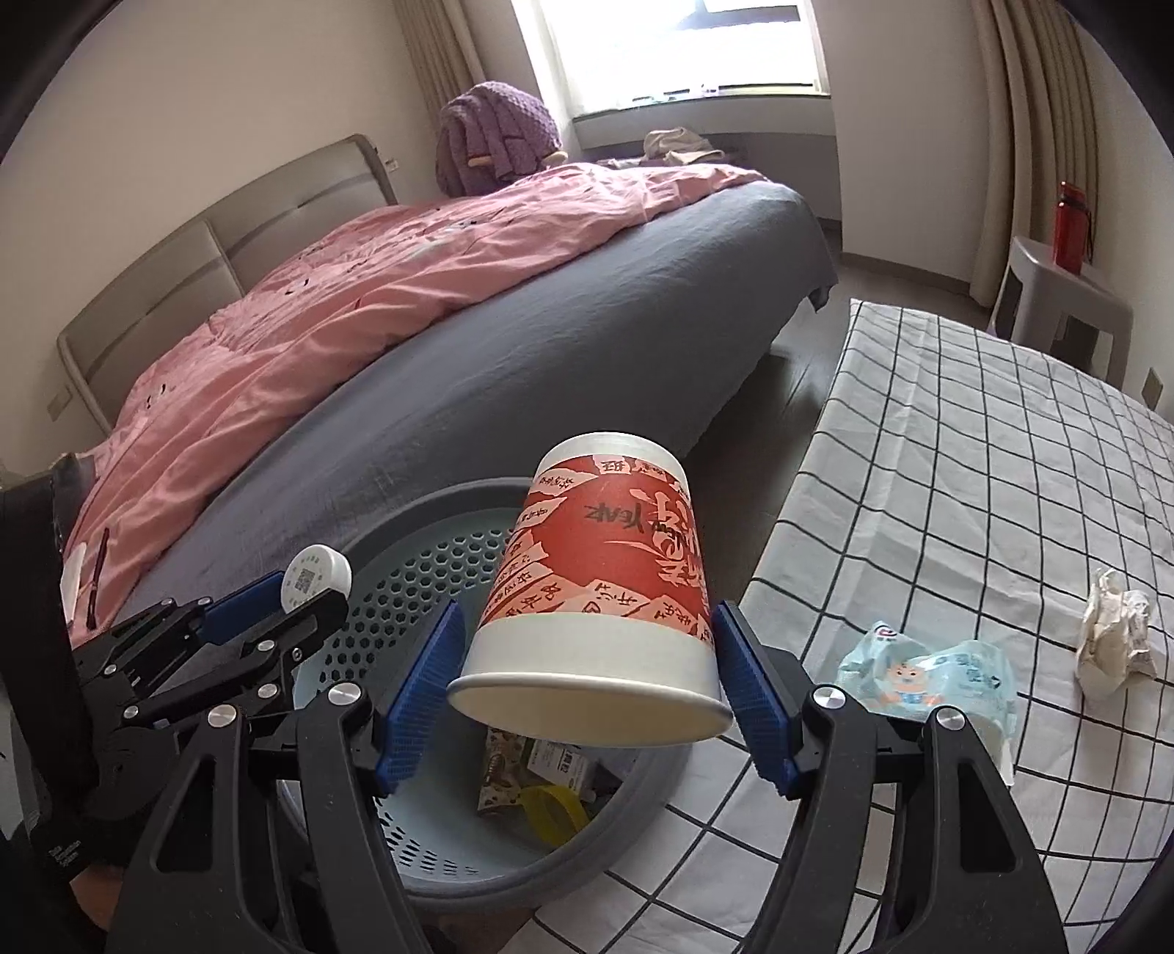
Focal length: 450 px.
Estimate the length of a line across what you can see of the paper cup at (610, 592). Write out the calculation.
Actual size ≈ 5.5 cm
Opposite edges: (481, 617), (703, 575)
Size in pixels = √((703 - 481)² + (617 - 575)²) = 226 px
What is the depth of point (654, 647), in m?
0.087
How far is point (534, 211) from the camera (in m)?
0.582
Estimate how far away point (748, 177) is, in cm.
80.8
